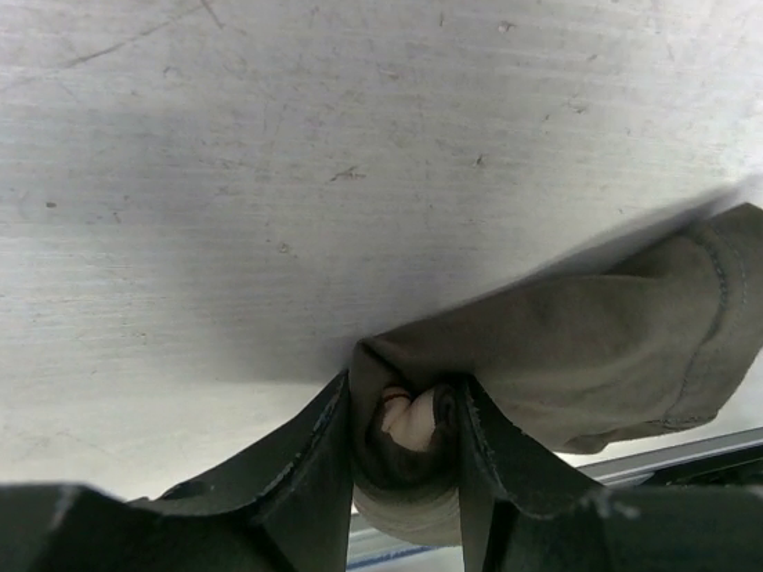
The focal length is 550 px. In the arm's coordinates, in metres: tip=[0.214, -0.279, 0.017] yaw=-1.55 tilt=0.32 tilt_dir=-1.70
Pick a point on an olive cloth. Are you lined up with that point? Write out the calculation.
Olive cloth: at (635, 351)
Spot straight below the gripper: (410, 382)
Error right in the picture ≈ 0.054 m
Error up in the picture ≈ 0.015 m
Picture right, in the arm's axes = (cos(yaw), sin(yaw)) = (cos(-1.55), sin(-1.55)) = (0.021, -1.000)
Picture up, in the arm's axes = (-sin(yaw), cos(yaw)) = (1.000, 0.021)
Move = error right · picture right + error up · picture up = 0.054 · (0.021, -1.000) + 0.015 · (1.000, 0.021) = (0.016, -0.054) m
Target = tip + move = (0.214, -0.279) + (0.016, -0.054) = (0.230, -0.333) m
Length of the move = √(0.016² + (-0.054)²) = 0.056 m
Lined up (within 0.02 m)? 0.056 ≥ 0.02, so no
